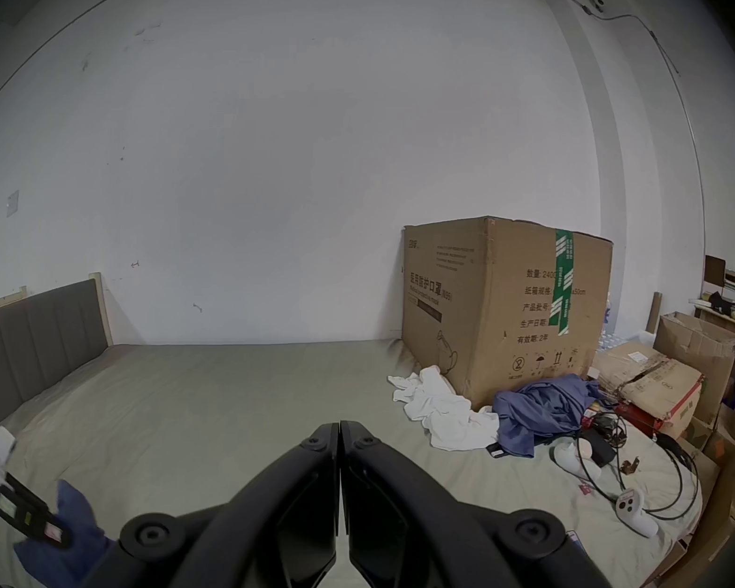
depth reading for the surface at 467,104 (centimetres):
104.2
depth reading for the surface at 298,236 (centimetres):
105.8
depth reading for the surface at 161,275 (centimetres):
97.4
depth reading for the surface at 207,335 (centimetres):
106.1
